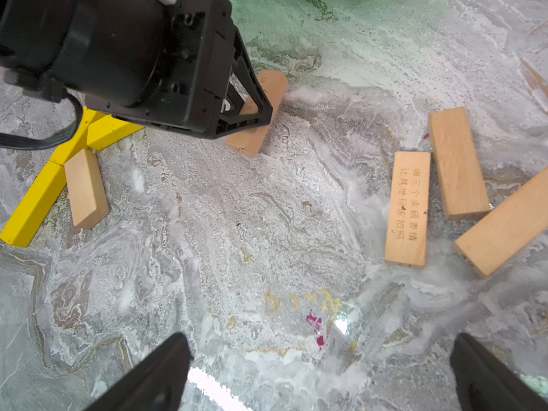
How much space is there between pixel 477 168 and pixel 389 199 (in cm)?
6.1

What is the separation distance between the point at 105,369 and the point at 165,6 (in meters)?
0.255

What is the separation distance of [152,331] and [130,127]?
21.1 centimetres

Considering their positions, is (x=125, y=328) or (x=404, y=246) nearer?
(x=404, y=246)

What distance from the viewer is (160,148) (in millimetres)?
316

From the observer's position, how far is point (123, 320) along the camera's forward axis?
0.850ft

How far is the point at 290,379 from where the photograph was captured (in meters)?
0.184

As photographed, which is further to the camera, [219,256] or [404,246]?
[219,256]

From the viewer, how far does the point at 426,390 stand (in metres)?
0.149

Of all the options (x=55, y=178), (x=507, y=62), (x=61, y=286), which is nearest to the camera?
(x=507, y=62)

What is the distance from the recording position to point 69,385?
0.260 metres

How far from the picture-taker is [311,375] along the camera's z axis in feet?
0.588

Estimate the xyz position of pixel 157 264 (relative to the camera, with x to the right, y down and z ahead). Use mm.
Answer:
(-100, 49, 263)

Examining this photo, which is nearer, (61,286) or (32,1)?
(32,1)

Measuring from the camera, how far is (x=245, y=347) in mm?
205

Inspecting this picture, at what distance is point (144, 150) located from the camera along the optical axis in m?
0.328

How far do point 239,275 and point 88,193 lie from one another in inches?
7.72

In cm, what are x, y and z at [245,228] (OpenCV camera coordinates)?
(-2.1, 1.7, 23.7)

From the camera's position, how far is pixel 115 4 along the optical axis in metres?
0.124

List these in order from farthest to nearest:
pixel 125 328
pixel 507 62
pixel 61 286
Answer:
pixel 61 286
pixel 125 328
pixel 507 62

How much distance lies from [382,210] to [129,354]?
0.753 feet

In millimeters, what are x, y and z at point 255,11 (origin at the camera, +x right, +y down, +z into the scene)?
(-21, -222, 333)

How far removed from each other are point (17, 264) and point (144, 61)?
1.063 ft
